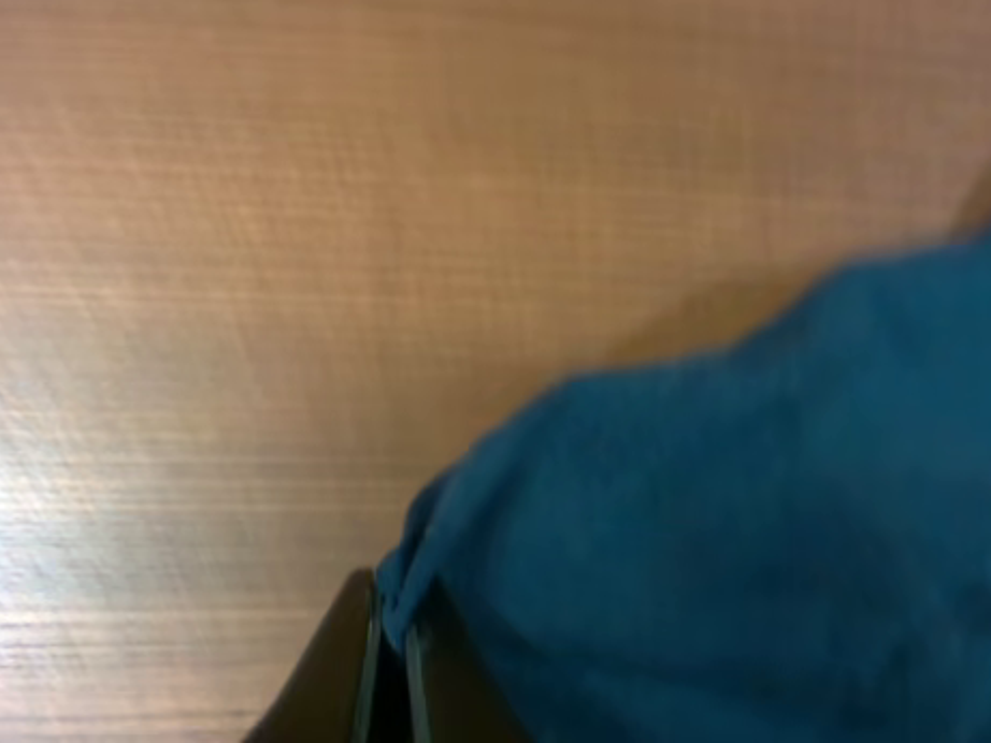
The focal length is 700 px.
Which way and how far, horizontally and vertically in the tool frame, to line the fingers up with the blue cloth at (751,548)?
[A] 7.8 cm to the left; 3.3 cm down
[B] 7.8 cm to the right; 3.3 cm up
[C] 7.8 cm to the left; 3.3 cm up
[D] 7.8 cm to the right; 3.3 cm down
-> [D] 7.8 cm to the right; 3.3 cm down
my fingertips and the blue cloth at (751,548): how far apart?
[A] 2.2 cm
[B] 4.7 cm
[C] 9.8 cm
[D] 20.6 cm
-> [C] 9.8 cm
